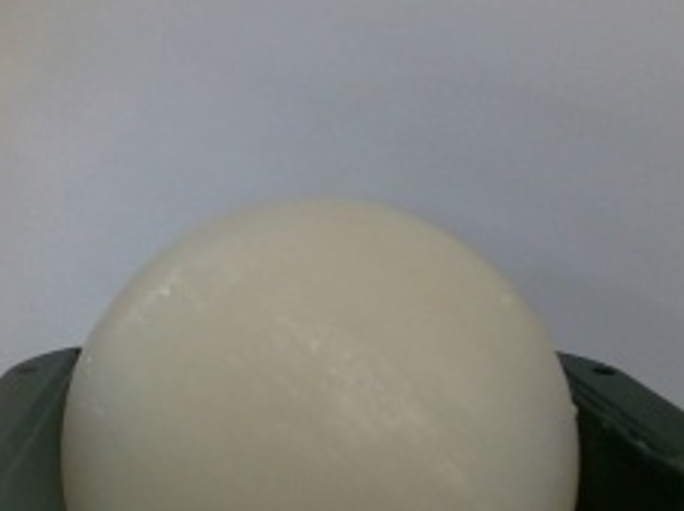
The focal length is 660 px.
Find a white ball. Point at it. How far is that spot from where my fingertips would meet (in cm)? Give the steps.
Where the fingertips would meet: at (302, 388), depth ~ 11.2 cm
White ball: at (319, 418), depth ~ 7.0 cm
Ahead = object depth - fingertip depth = 7.0 - 11.2 = -4.2 cm
Right of the fingertips ~ -0.2 cm
Down from the fingertips ~ 0.1 cm
Straight-line distance = sqrt(ahead**2 + right**2 + down**2) = sqrt((-4.2)**2 + (-0.2)**2 + 0.1**2) = 4.2 cm
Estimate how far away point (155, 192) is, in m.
0.17
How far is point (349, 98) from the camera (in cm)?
17.0
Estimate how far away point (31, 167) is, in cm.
17.5
